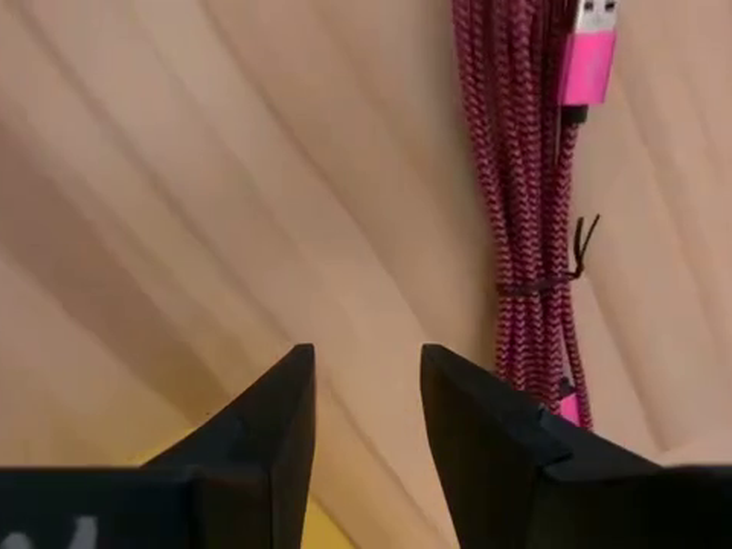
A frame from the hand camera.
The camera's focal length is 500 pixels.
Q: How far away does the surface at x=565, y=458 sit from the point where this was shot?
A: 0.063 meters
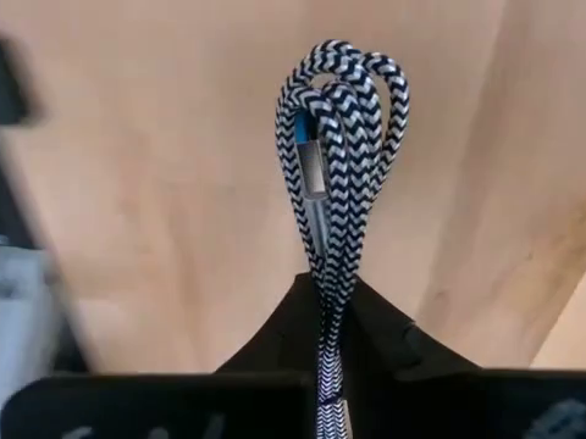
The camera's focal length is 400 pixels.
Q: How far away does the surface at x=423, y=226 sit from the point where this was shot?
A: 0.127 meters
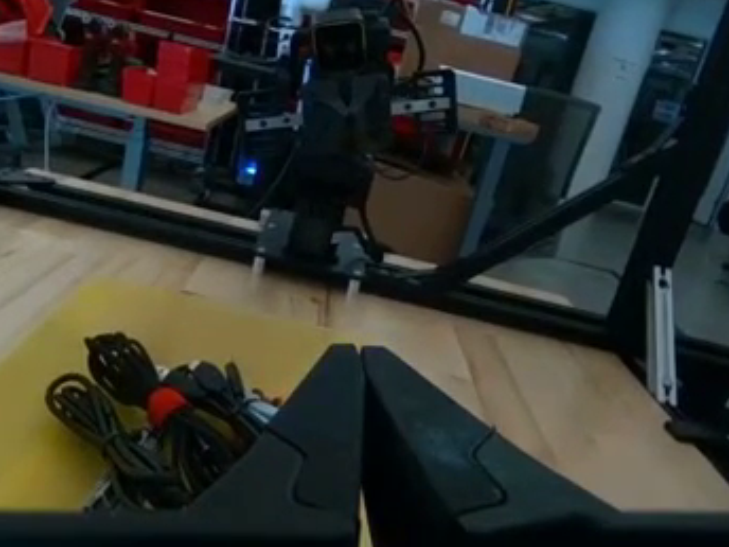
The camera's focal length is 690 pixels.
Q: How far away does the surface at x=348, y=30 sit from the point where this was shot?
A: 0.572 meters
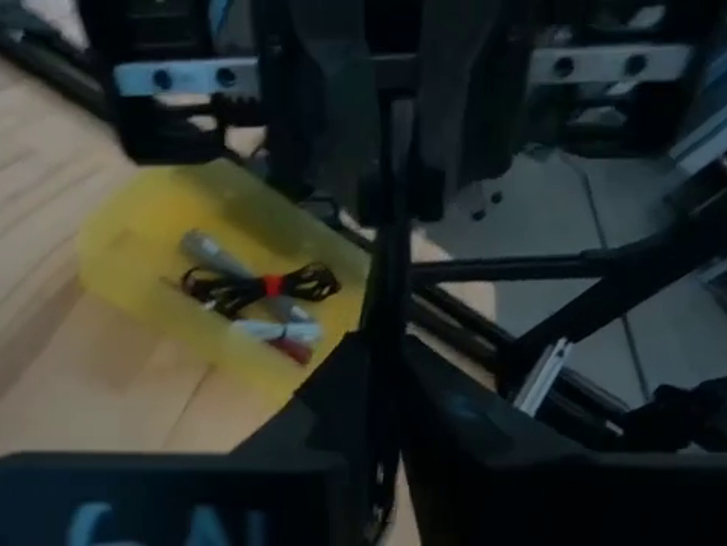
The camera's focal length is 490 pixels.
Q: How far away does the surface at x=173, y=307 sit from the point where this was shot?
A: 0.399 meters
